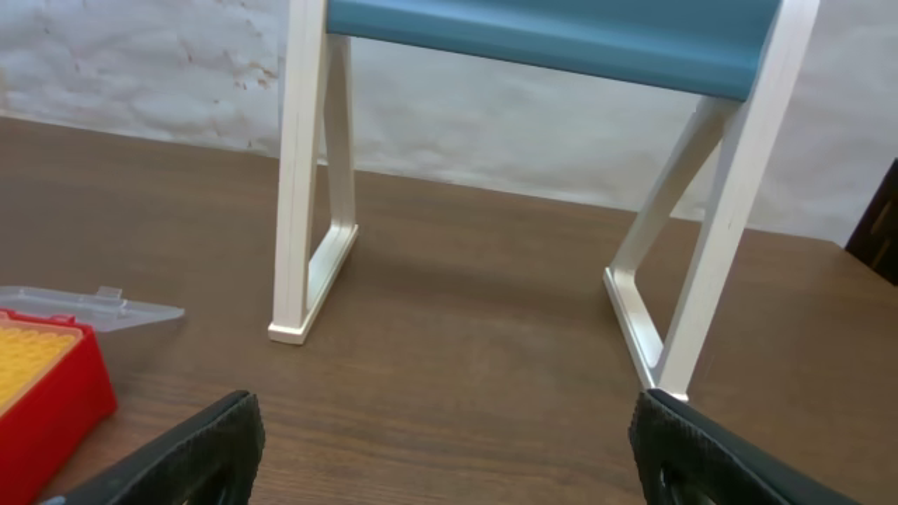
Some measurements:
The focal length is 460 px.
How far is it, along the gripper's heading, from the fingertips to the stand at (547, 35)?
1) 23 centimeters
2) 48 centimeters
1) 23 centimeters
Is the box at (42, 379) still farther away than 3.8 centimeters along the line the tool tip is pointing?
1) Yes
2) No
1) Yes
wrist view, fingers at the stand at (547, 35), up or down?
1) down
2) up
2) up
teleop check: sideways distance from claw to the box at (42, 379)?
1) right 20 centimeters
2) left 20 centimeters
2) left 20 centimeters
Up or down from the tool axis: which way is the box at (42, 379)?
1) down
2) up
1) down
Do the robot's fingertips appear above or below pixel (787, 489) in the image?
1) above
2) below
1) above
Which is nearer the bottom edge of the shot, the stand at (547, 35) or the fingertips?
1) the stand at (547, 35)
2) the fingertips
2) the fingertips
